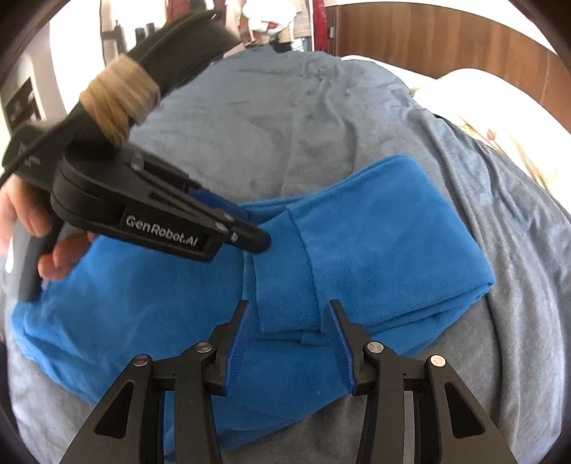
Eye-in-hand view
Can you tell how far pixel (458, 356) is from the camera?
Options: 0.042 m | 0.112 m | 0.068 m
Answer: 0.112 m
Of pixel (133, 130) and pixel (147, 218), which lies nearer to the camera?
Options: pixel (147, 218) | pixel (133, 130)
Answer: pixel (147, 218)
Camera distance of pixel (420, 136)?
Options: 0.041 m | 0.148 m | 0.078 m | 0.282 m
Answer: 0.282 m
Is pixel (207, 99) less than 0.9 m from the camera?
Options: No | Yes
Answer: Yes
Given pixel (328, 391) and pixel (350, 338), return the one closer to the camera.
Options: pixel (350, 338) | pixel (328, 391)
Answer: pixel (350, 338)
